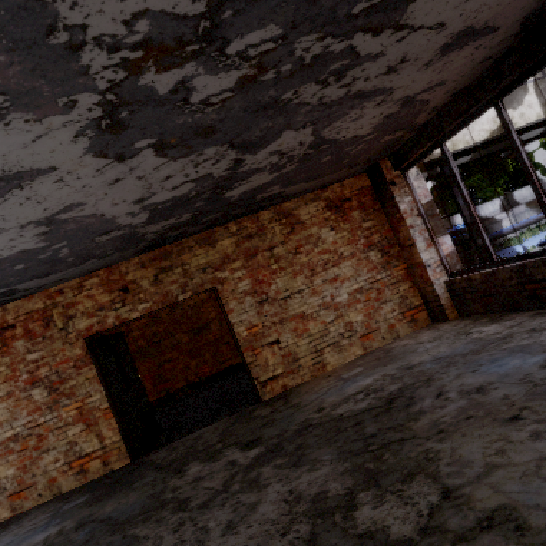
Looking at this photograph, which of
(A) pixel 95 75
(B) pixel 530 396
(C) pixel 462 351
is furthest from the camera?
(C) pixel 462 351

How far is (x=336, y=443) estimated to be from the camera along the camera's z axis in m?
4.52

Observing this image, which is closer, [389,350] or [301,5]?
[301,5]

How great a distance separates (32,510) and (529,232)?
118 feet

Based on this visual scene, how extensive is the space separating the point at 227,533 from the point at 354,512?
3.55 ft

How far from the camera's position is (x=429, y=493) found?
2.95 m

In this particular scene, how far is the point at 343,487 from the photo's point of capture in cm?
351

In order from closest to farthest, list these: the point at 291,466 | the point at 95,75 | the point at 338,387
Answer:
the point at 95,75
the point at 291,466
the point at 338,387

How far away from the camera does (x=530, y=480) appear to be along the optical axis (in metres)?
2.66

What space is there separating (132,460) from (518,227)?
117 ft

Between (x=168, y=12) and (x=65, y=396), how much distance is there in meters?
6.68

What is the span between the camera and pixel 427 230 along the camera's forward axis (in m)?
8.49

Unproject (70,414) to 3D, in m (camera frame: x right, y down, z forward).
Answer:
(-3.33, 2.34, 7.44)

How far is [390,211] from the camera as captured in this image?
8.82 metres

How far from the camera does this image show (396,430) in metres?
4.22

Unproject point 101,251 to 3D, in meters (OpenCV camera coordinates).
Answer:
(-2.56, -0.32, 6.74)

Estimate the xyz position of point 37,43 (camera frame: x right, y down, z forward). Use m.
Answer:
(-1.22, -1.19, 2.35)

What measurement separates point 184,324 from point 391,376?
1167 cm

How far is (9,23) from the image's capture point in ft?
7.07

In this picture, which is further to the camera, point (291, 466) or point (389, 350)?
point (389, 350)

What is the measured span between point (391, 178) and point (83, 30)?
694 centimetres

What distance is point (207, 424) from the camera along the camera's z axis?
26.3 ft

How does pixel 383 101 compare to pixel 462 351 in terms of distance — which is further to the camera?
pixel 462 351
